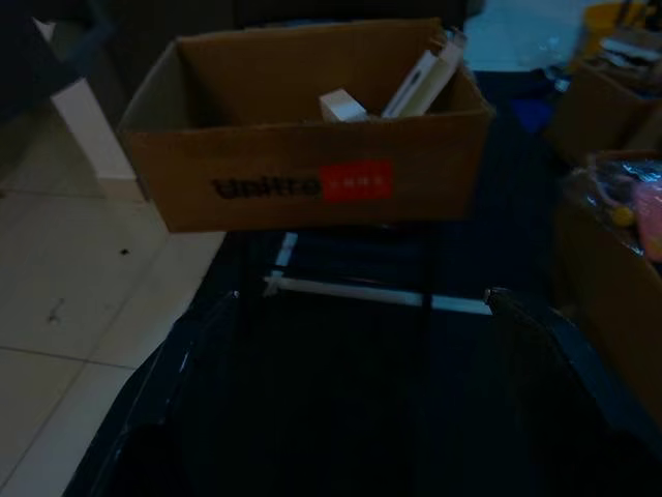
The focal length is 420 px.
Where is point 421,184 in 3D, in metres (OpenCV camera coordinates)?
(0.108, -0.072, 0.510)

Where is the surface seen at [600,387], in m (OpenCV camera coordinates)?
(0.044, 0.023, 0.069)

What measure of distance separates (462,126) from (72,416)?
859 mm

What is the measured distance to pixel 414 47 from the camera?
26.03 inches

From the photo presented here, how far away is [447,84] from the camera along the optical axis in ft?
1.907

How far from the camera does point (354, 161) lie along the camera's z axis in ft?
1.586

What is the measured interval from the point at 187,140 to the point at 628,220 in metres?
0.594

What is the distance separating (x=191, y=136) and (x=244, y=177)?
0.244ft

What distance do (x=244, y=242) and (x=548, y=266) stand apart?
2.177ft

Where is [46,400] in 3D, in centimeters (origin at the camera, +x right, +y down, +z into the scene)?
(-56.7, 30.8, 83.3)

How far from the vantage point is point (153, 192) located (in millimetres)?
521

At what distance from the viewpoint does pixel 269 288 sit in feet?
3.176

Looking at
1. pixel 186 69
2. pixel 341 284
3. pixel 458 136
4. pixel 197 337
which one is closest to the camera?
pixel 197 337

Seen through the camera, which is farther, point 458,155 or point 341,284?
point 341,284

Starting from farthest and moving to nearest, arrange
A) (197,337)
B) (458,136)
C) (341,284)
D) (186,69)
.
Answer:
(341,284)
(186,69)
(458,136)
(197,337)

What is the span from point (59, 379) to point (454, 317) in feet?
2.688

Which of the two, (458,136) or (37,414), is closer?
(458,136)

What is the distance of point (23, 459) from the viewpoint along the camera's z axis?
0.762m

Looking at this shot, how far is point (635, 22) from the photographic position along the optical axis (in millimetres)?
1180

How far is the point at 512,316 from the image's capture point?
0.308ft

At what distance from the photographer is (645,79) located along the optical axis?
0.933 m

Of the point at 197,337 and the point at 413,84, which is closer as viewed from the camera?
the point at 197,337

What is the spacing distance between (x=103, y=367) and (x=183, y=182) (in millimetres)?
567
